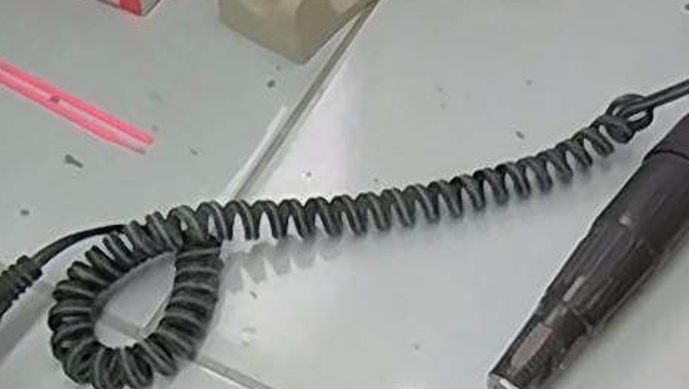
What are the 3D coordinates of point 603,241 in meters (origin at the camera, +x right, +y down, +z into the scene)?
(0.089, 0.016, 0.302)

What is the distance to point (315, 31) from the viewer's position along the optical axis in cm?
37.2

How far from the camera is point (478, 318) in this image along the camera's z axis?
314mm

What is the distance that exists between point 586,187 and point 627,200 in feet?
0.11

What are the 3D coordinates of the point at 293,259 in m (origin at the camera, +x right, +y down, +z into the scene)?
(-0.019, 0.024, 0.327)

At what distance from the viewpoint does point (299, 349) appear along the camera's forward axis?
308 millimetres

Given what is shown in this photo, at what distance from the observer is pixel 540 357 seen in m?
0.28

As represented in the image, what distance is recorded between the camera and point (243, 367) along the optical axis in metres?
0.30

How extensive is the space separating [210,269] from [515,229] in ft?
0.38

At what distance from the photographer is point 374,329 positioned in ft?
1.02

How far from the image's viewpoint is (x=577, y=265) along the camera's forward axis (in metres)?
0.30

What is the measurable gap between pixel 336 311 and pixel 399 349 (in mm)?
27

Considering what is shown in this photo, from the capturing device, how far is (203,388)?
0.986ft

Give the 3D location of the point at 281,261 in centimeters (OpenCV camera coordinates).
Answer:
(-2.3, 2.5, 32.7)

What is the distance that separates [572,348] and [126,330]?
0.500ft

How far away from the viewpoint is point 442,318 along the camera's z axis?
0.31 metres

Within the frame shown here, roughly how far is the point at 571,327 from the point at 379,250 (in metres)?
0.08

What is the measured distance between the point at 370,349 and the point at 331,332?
0.01 m
